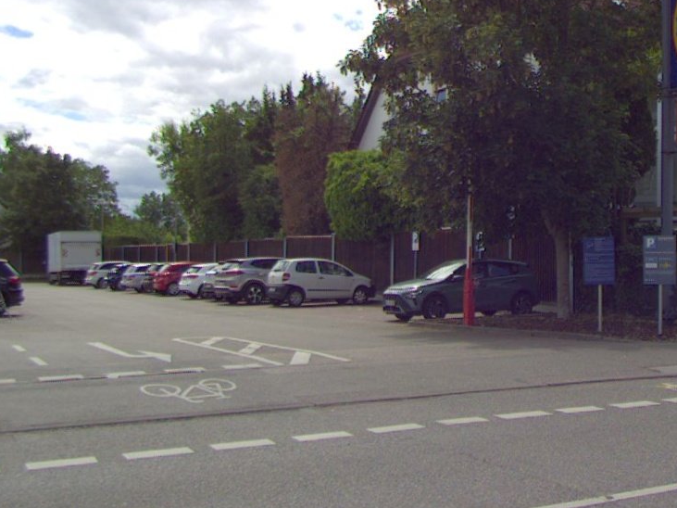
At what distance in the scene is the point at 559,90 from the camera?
17759mm

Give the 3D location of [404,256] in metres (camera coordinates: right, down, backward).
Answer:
(2.33, 0.07, -31.46)

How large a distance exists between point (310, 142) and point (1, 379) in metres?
28.9

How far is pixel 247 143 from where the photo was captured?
153 feet

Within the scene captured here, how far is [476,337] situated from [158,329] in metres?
7.60

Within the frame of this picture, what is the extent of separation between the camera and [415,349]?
13.8 meters

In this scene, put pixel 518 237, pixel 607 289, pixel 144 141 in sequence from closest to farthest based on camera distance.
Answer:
pixel 607 289
pixel 518 237
pixel 144 141

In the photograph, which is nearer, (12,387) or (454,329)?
(12,387)

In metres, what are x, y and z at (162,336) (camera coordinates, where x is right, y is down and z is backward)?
(-3.19, 1.47, -17.52)

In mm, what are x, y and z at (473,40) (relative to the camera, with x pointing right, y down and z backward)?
(2521, -3819, -16736)

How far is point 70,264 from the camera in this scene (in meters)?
63.2

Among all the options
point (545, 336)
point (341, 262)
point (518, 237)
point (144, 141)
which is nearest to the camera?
point (545, 336)

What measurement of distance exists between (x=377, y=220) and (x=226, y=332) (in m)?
14.5

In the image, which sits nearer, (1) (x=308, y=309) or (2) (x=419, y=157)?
(2) (x=419, y=157)

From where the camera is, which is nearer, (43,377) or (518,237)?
(43,377)

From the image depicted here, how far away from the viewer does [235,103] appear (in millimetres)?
46285

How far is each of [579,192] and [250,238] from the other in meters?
28.0

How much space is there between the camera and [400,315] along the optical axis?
880 inches

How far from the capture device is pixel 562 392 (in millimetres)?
9833

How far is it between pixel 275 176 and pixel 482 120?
24.0 meters

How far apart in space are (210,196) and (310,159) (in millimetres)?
9282

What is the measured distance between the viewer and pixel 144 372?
37.6 ft

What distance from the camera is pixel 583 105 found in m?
20.9
